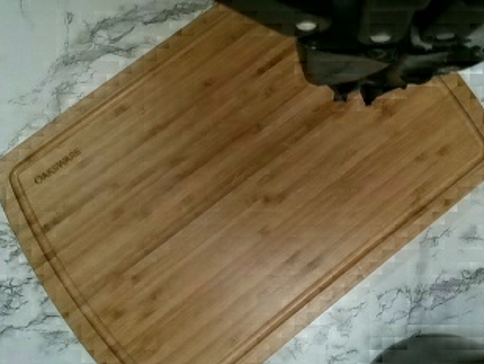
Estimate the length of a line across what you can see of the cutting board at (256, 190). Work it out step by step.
Actual size ≈ 29.3 cm
Edge pixels: (154, 50), (336, 299)
Size in the image = √((336 − 154)² + (299 − 50)²) = 308 px
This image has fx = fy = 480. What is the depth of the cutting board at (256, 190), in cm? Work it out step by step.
Depth = focal length × actual size ÷ size in the image = 480 × 29.3 ÷ 308 = 45.7 cm
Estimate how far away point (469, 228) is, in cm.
44.9
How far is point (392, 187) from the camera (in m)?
0.443
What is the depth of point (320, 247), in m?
0.433
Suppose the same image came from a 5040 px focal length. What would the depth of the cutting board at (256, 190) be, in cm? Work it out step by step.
Depth = focal length × actual size ÷ size in the image = 5040 × 29.3 ÷ 308 = 479.5 cm
